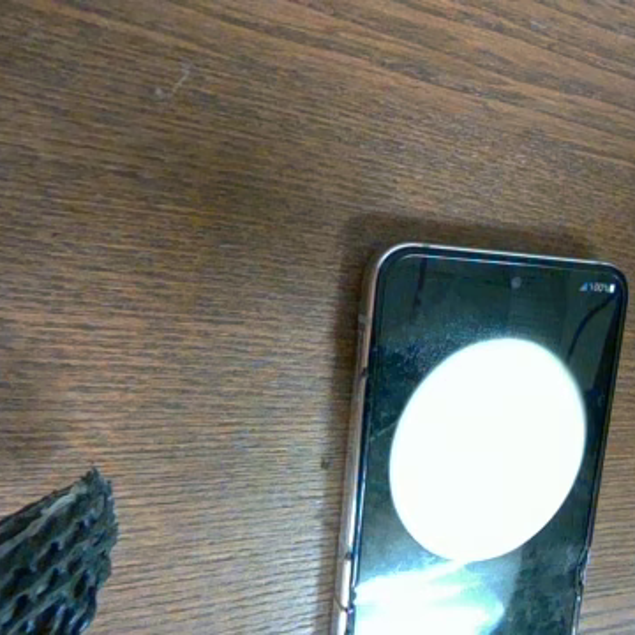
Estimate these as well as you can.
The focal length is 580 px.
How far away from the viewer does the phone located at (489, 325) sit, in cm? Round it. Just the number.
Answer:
13
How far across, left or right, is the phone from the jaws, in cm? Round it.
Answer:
right by 2
